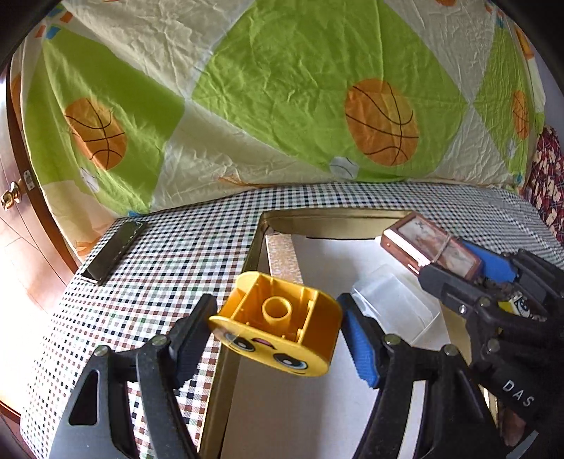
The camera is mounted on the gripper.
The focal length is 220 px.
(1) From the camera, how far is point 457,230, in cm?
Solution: 26.3
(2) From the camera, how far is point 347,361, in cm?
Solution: 15.1
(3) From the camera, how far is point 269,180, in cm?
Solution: 39.0
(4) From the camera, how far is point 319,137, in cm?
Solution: 31.7
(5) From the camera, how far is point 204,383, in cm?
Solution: 15.0
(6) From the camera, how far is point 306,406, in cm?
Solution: 12.5
